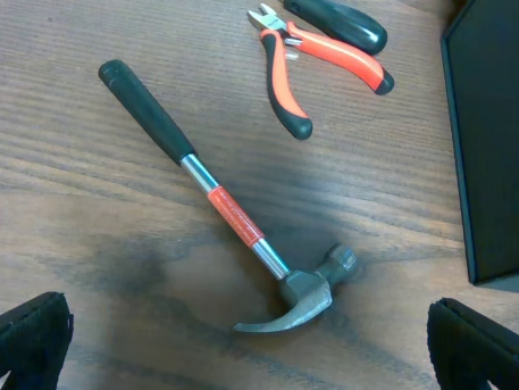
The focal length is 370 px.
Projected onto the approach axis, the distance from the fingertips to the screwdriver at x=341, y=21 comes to 197 millimeters.
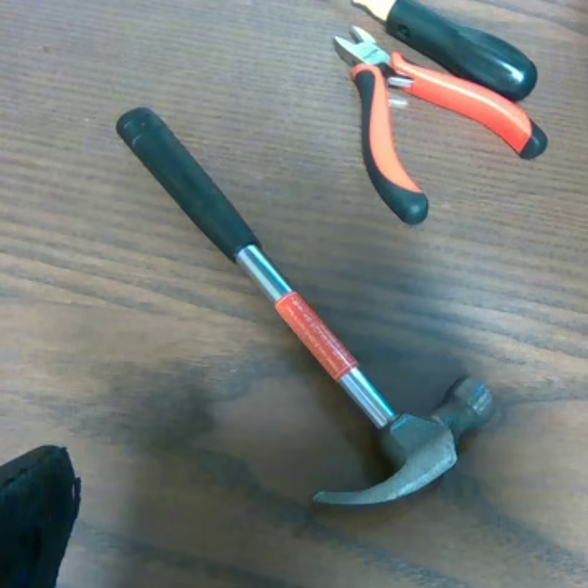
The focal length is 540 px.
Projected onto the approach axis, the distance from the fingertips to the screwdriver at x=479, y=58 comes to 193 millimeters.
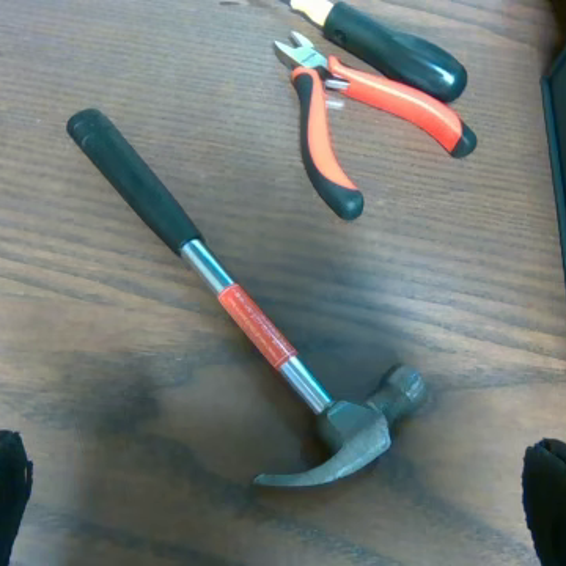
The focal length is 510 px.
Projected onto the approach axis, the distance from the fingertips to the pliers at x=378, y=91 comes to 185 millimeters.
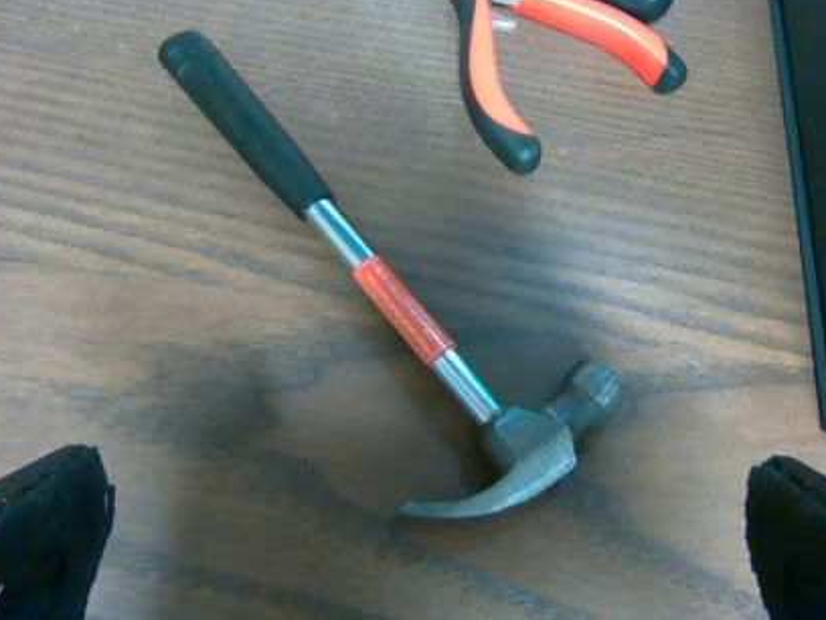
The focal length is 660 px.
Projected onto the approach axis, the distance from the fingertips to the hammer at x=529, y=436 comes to 58 millimeters.
